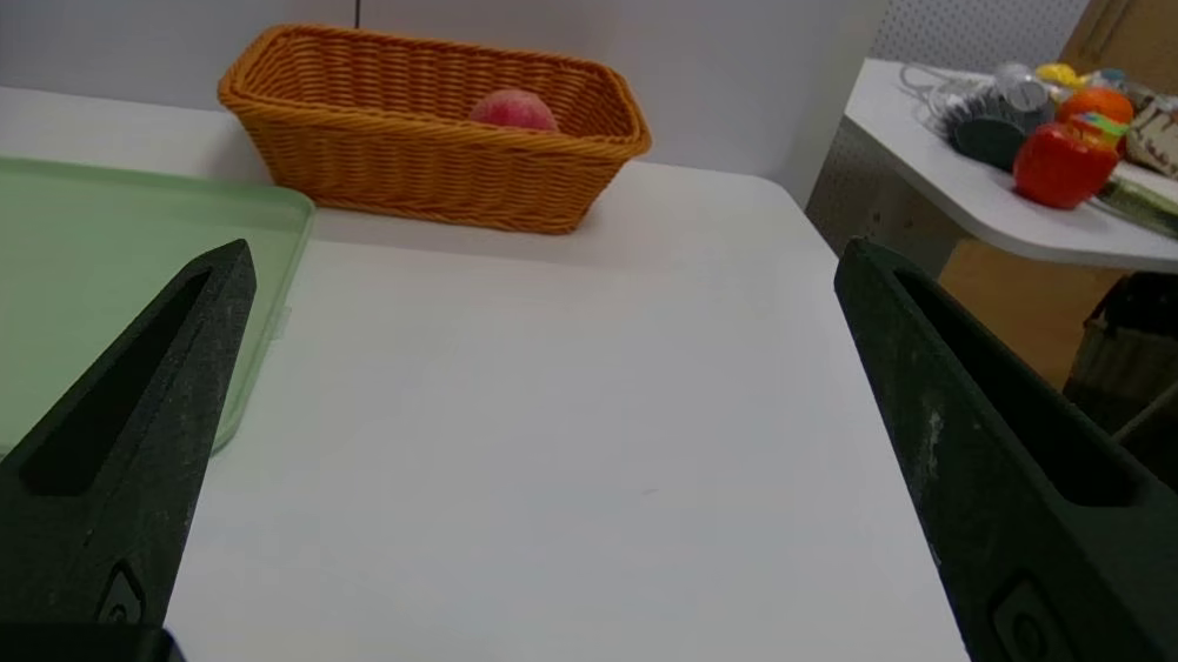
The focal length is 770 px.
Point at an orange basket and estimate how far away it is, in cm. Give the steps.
Pixel: (473, 164)
Edge pixels: (223, 104), (637, 155)
Apparent size = √((637 − 223)² + (155 − 104)²) = 417 px
Physical size ≈ 26.5 cm
Depth = focal length × physical size ÷ apparent size = 770 × 26.5 ÷ 417 = 48.9 cm
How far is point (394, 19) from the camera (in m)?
0.642
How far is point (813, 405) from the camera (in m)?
0.430
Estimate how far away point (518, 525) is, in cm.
33.4
